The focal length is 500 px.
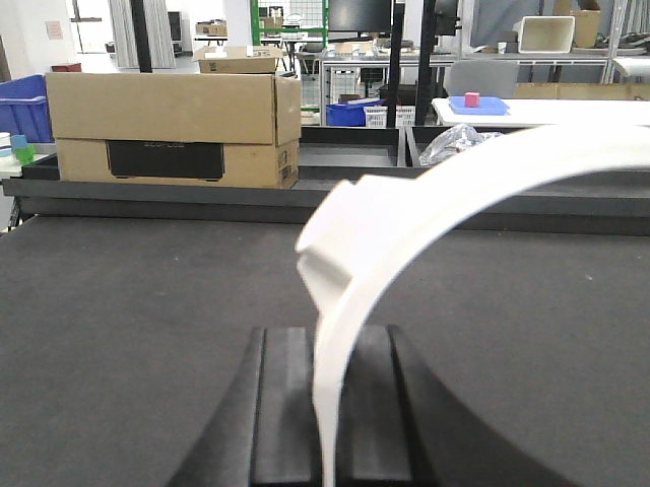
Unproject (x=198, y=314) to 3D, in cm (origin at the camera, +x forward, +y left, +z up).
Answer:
(73.3, 18.3, -12.7)

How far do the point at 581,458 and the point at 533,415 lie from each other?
0.062 m

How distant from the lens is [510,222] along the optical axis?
0.965 meters

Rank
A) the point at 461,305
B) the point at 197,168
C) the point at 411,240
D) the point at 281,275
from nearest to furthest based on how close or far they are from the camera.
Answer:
1. the point at 411,240
2. the point at 461,305
3. the point at 281,275
4. the point at 197,168

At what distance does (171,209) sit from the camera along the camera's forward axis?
1.035 meters

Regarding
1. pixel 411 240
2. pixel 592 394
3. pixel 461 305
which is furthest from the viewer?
pixel 461 305

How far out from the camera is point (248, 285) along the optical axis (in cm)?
80.2

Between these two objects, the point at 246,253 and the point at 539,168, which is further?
the point at 246,253

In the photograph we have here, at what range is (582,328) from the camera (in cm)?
69.0

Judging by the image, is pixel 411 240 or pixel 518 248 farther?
pixel 518 248

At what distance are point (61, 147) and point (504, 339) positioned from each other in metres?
0.901

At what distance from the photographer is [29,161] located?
1.528 metres

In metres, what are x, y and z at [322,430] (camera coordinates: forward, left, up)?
(0.080, 0.000, -0.032)

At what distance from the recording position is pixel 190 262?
87.8 centimetres

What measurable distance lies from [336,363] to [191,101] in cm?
95.4

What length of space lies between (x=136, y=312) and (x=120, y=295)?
2.49 inches

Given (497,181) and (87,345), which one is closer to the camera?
(497,181)

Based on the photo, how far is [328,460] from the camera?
0.248 ft

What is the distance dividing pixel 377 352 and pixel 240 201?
923 millimetres

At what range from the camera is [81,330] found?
701mm

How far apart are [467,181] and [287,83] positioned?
3.203ft

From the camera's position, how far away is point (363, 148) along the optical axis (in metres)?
1.774

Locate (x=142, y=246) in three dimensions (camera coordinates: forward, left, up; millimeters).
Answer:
(938, 337, -36)
